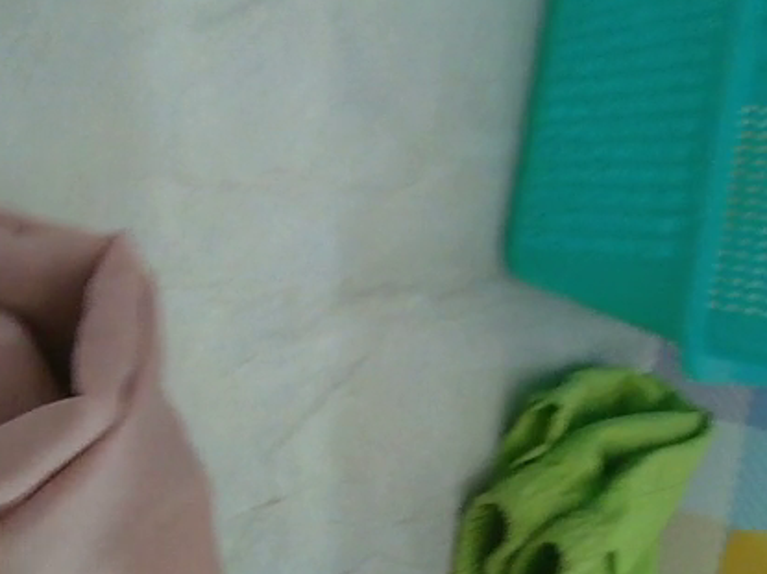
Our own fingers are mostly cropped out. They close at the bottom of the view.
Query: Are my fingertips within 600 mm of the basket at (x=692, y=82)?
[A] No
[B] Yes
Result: B
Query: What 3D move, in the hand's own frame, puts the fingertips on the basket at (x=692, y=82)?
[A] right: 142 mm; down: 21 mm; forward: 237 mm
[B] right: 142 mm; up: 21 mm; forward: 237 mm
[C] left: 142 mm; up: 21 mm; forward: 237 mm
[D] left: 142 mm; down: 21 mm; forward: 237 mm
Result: B
